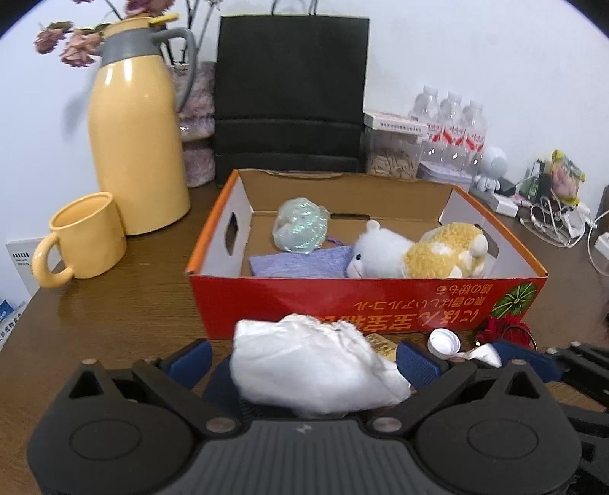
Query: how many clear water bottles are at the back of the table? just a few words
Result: three bottles
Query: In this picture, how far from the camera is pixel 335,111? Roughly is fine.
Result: 0.42 meters.
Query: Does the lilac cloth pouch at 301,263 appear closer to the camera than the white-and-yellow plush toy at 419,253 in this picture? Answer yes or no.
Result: No.
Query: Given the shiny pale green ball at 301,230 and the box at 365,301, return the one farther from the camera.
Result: The shiny pale green ball.
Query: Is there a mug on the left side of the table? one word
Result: Yes
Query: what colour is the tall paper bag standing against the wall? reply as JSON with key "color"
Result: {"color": "black"}
